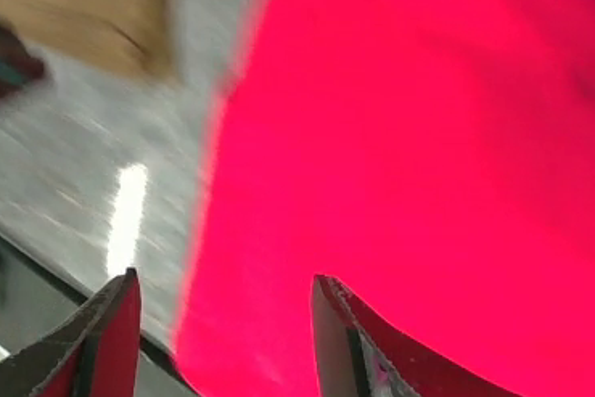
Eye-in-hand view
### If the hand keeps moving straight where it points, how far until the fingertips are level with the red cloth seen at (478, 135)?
Around 2.5 inches to go.

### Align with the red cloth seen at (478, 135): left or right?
The red cloth seen at (478, 135)? right.

